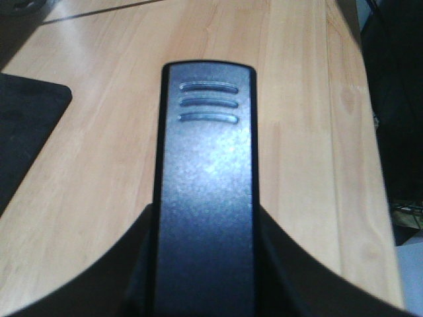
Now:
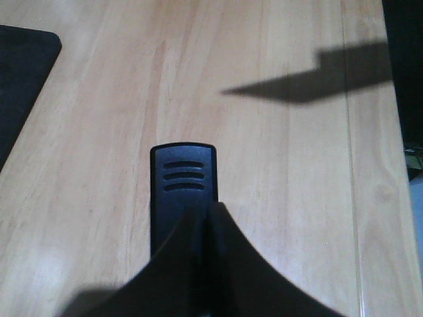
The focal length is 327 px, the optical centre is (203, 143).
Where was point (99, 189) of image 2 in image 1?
[95, 236]
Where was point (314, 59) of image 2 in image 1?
[303, 121]
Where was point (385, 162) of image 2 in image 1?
[370, 222]
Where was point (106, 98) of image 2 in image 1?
[109, 148]
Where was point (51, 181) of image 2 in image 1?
[50, 225]
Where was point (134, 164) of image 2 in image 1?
[131, 212]
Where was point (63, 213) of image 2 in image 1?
[58, 258]
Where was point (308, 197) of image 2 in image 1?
hidden
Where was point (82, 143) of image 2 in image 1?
[83, 189]
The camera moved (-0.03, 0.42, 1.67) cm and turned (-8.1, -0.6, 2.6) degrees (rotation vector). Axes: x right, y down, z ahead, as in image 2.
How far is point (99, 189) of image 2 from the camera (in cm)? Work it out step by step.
In image 1: (95, 236)
Lens distortion: small
With the camera's turn undone = (95, 236) rotated by (8.1, 0.6, -2.6) degrees = (105, 192)
Shift in x = 105 − 99 = 6 px, too small to triangulate
Estimated depth ≈ 24.2 cm
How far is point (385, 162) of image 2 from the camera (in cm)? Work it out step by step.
In image 1: (370, 222)
Lens distortion: small
With the camera's turn undone = (370, 222) rotated by (8.1, 0.6, -2.6) degrees = (373, 167)
Shift in x = 373 − 385 = -12 px
Pixels from centre = 373 − 203 = 170 px
Depth = (focal length × move right − pixels from centre × move ahead) / shift = (327 × (-0.03) − 170 × 1.67) / (-12) = (-9.81 − 283.9) / (-12) = -293.71 / (-12) = 24.5 cm
